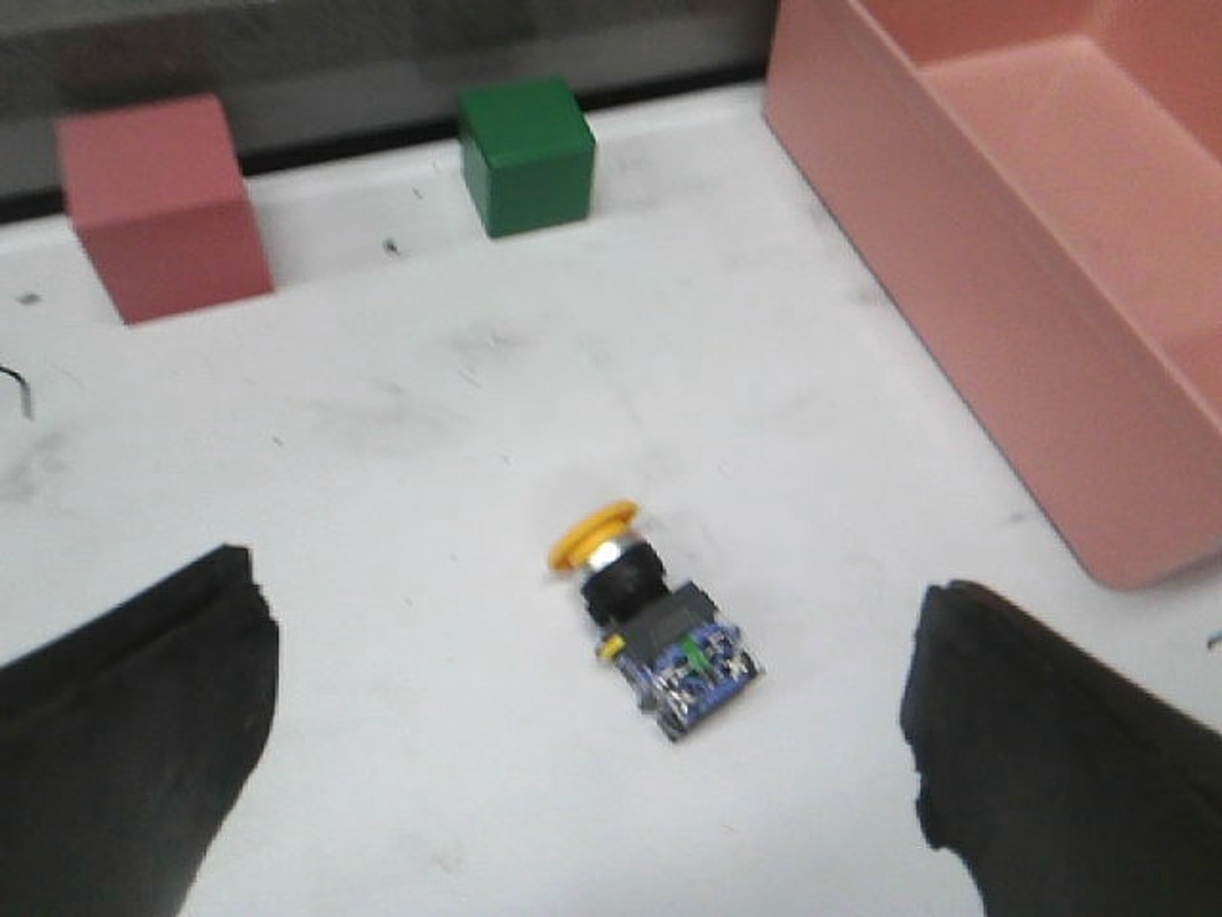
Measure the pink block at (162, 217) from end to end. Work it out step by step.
Actual size ≈ 7.9 cm
Edge pixels: (137, 107), (184, 310)
Apparent size = √((184 − 137)² + (310 − 107)²) = 208 px
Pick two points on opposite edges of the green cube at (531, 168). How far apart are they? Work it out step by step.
Actual size ≈ 6.2 cm
Edge pixels: (516, 83), (542, 226)
Apparent size = √((542 − 516)² + (226 − 83)²) = 145 px
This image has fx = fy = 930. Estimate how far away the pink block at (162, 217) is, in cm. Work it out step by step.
Distance from the camera = focal length × actual size ÷ apparent size = 930 × 7.9 ÷ 208 = 35.3 cm
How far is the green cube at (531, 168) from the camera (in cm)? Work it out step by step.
Distance from the camera = focal length × actual size ÷ apparent size = 930 × 6.2 ÷ 145 = 39.8 cm
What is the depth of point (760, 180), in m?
0.463
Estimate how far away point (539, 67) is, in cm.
44.4
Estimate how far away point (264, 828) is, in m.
0.290
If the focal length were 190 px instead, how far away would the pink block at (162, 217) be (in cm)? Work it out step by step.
Distance from the camera = focal length × actual size ÷ apparent size = 190 × 7.9 ÷ 208 = 7.2 cm
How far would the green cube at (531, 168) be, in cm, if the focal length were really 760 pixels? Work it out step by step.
Distance from the camera = focal length × actual size ÷ apparent size = 760 × 6.2 ÷ 145 = 32.5 cm
